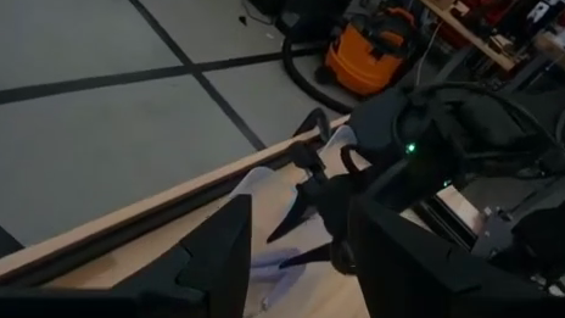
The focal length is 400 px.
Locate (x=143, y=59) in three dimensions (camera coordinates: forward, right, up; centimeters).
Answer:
(200.1, -72.3, 51.7)

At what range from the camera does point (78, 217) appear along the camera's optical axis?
1.297 metres

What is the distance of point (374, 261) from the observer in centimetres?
8.8

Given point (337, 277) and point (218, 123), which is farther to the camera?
point (218, 123)

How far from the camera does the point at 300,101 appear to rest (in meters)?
2.485

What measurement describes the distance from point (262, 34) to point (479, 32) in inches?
56.08

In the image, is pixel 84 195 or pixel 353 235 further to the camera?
pixel 84 195

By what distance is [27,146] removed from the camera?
4.494 ft

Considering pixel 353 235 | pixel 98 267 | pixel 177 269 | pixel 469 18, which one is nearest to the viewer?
pixel 177 269

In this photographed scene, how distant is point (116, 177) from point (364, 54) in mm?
1783

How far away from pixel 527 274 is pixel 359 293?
1.057 feet

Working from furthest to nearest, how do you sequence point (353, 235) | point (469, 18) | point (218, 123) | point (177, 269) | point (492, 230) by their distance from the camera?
point (469, 18) > point (218, 123) > point (492, 230) > point (353, 235) > point (177, 269)

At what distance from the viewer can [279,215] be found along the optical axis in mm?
556

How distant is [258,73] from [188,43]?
46.3cm

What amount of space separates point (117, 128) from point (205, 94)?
0.565 metres

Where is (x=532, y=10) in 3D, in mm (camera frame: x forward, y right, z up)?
(2147, 1361, 809)

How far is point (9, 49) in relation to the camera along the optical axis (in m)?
1.604

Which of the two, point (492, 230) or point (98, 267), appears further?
point (492, 230)

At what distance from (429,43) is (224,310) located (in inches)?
118.72

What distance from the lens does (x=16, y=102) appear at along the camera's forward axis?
4.793 ft

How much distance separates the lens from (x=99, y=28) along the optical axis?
78.28 inches

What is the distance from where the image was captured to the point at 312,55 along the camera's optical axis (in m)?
2.953

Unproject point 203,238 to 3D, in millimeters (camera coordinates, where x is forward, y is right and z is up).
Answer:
(77, -15, -15)
